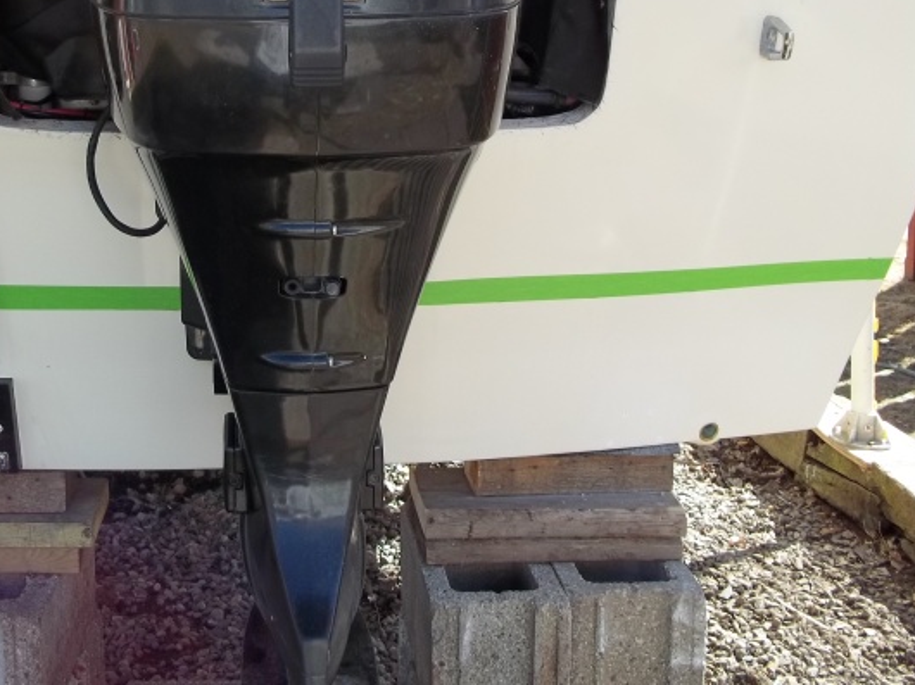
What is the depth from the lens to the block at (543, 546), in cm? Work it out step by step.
Opposite edges: (410, 530), (678, 560)
Actual size parallel to the image plane ≈ 43.8 cm
Size in pixels = √((678 − 410)² + (560 − 530)²) = 270 px
Focal length ≈ 1280 px
Depth = focal length × actual size ÷ size in pixels = 1280 × 43.8 ÷ 270 = 207.6 cm
